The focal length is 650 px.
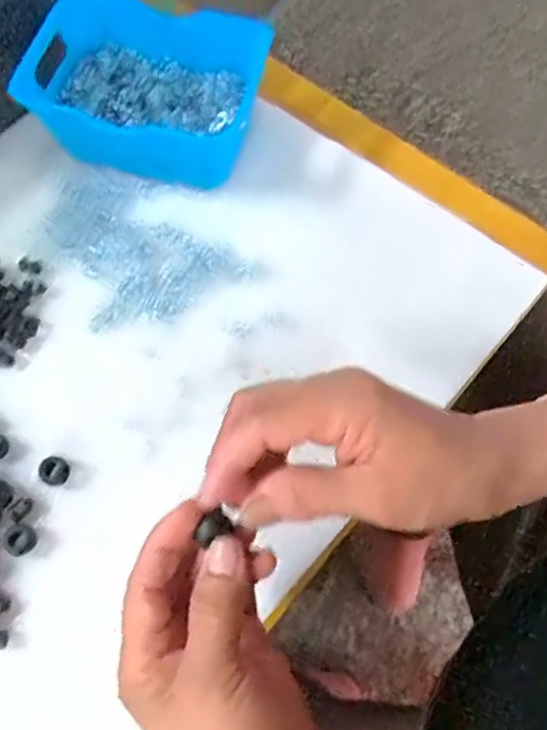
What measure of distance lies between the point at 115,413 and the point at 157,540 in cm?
13.8

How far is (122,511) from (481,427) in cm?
21.0

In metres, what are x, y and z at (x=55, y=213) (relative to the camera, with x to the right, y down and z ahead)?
(-0.152, -0.106, 0.449)

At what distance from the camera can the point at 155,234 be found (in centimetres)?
43.5

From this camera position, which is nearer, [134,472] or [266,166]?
[134,472]

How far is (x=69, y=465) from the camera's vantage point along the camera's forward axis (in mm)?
378

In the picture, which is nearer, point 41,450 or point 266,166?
point 41,450

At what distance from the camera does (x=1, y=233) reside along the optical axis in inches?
17.45

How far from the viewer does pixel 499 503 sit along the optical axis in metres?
0.277

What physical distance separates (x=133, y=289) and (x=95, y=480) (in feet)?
0.413

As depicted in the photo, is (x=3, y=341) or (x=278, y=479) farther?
(x=3, y=341)

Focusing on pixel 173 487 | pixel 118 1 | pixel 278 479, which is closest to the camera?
pixel 278 479

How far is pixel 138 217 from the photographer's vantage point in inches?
17.70

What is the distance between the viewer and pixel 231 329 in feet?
1.360

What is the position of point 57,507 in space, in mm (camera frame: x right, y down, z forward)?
(-126, 83, 372)

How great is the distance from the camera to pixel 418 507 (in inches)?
10.52

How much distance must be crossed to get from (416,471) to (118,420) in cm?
19.7

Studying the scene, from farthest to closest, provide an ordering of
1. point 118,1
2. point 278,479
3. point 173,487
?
point 118,1, point 173,487, point 278,479

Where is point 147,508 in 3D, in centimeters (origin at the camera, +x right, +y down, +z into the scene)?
(-7.4, 8.4, 37.5)

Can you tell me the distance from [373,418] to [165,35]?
0.327 metres

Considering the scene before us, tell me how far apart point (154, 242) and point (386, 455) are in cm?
24.4

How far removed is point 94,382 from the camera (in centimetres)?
39.7

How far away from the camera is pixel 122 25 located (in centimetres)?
43.6
